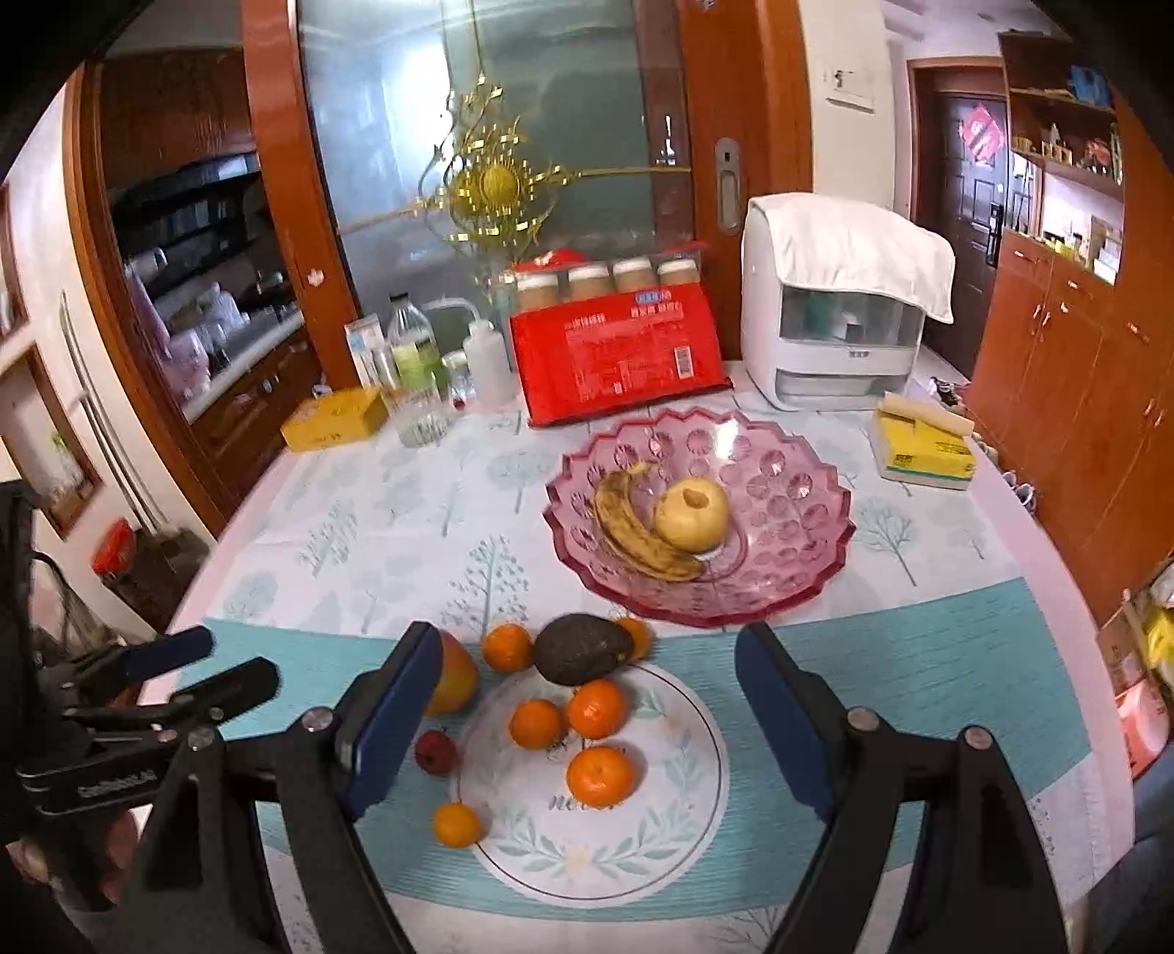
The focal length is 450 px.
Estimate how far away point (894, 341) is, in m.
0.487
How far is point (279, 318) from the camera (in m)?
1.460
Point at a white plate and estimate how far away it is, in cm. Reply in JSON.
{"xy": [564, 853], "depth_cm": 23.8}
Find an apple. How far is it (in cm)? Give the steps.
Location: (690, 518)
Opposite edges: (658, 502), (728, 526)
Span in pixels = sqrt((728 - 658)^2 + (526 - 502)^2) = 74 px
Real span ≈ 6.6 cm
Depth = focal length * real span / span in pixels = 450 * 6.6 / 74 = 40.1 cm
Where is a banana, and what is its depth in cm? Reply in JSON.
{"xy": [633, 541], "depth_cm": 38.2}
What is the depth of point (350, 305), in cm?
66.9
